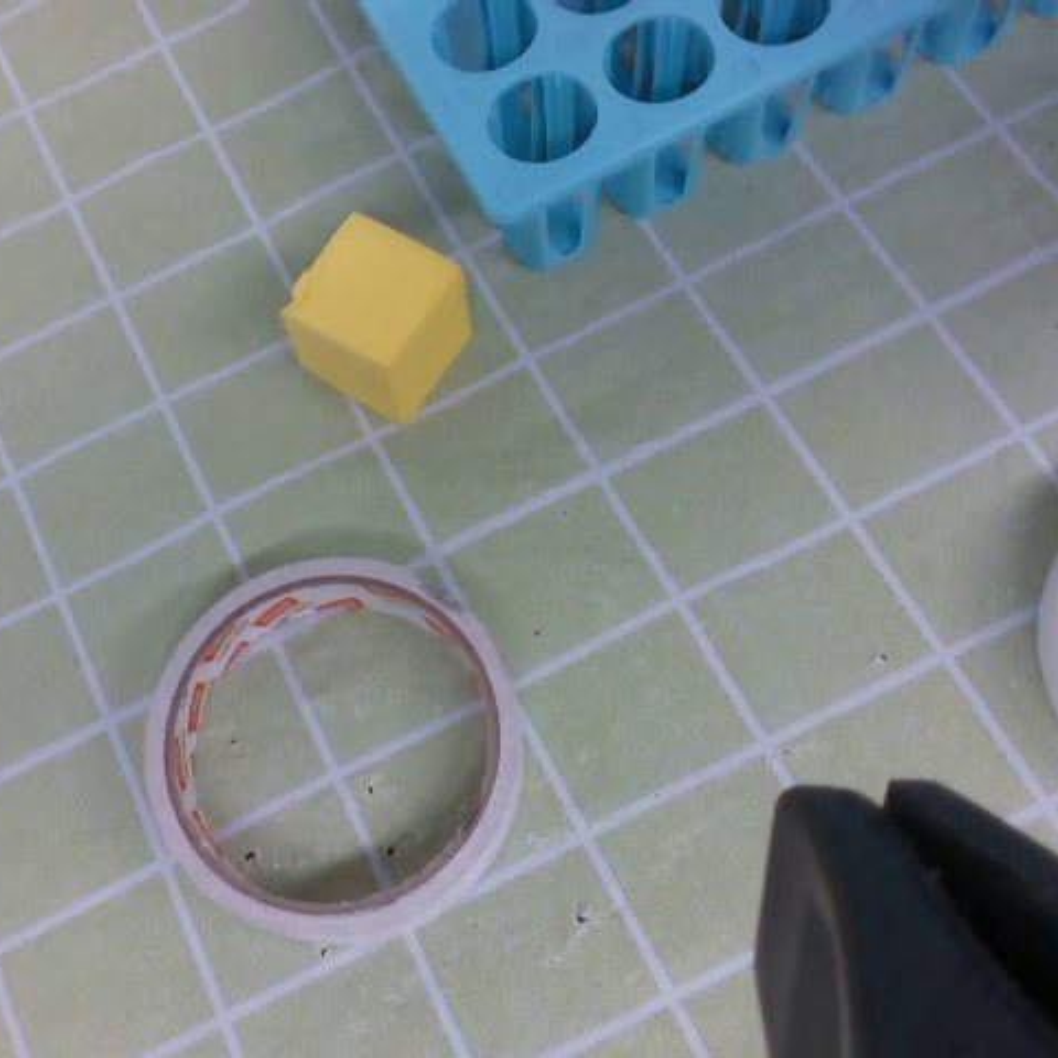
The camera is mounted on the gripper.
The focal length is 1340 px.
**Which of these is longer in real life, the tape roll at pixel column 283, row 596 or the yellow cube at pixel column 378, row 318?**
The tape roll.

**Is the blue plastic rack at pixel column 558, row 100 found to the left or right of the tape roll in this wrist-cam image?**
Right.

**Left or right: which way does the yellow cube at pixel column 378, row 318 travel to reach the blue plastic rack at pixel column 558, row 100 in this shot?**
Right.

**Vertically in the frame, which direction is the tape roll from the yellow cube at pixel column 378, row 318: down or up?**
Down.

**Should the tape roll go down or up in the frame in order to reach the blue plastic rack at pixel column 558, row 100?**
Up.

